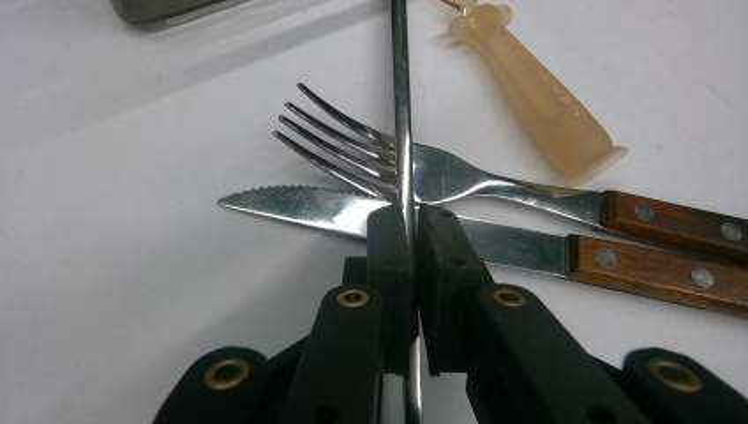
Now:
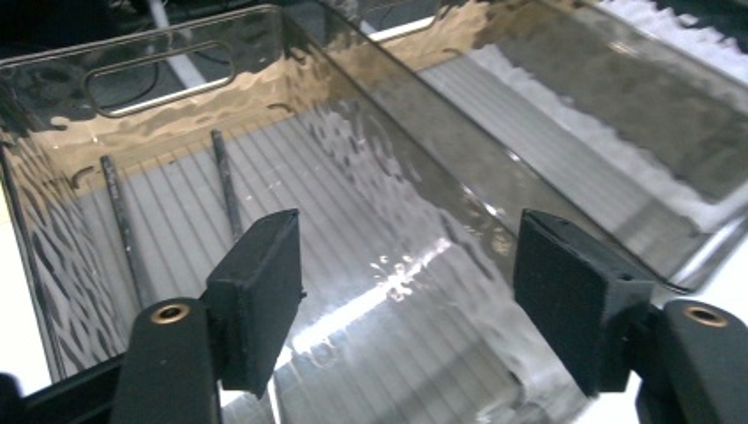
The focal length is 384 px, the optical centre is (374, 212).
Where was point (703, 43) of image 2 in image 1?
out of view
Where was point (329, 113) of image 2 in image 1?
out of view
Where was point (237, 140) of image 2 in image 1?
out of view
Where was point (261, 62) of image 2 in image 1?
out of view
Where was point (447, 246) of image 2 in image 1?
out of view
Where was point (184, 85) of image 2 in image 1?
out of view
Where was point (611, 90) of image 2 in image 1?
out of view
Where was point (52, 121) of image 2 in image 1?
out of view
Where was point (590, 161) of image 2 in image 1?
out of view
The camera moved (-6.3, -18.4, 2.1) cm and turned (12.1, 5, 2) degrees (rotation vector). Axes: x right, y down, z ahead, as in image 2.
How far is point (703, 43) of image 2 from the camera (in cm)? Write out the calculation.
Same point in image 1: out of view, so can't triangulate
Depth by eye ≈ 36.7 cm
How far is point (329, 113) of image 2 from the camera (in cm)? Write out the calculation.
Same point in image 1: out of view, so can't triangulate
Depth by eye ≈ 24.0 cm
